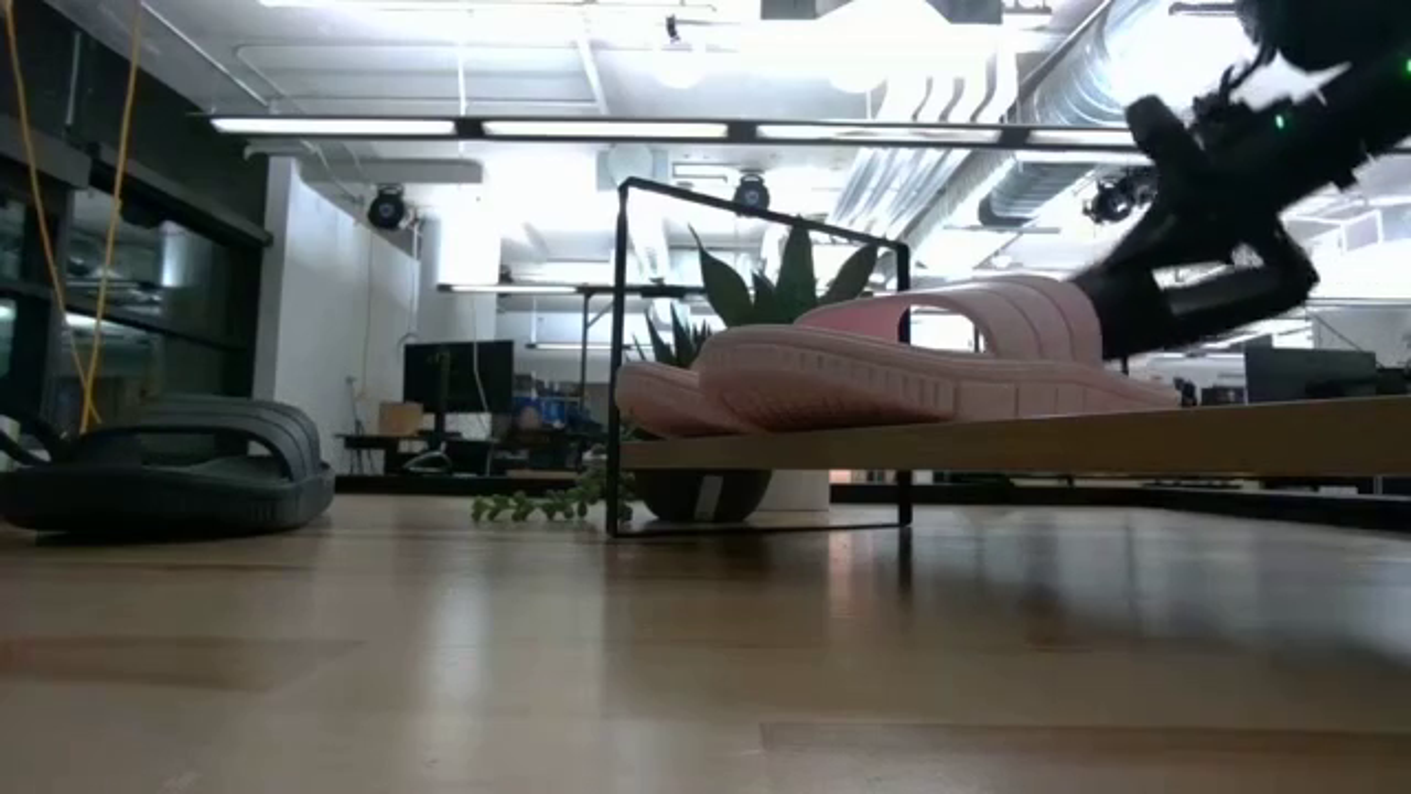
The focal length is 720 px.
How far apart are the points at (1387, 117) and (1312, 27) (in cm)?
7.2
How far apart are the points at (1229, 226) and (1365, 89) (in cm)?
10.5
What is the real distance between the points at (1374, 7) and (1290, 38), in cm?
4.0
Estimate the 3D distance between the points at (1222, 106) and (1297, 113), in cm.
5.8
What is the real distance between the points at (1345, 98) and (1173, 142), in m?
0.092
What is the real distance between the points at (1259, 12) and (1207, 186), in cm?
11.5
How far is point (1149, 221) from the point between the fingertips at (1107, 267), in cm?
4.4
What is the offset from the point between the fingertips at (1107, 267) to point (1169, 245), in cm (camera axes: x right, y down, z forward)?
2.6, -1.0, -3.5
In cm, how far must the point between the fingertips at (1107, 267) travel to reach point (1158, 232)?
5.6
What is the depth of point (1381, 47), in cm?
42.6
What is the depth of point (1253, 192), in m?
0.470
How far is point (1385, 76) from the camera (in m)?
0.419
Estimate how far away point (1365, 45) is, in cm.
44.8
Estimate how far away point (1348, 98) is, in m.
0.431
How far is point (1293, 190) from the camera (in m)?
0.464
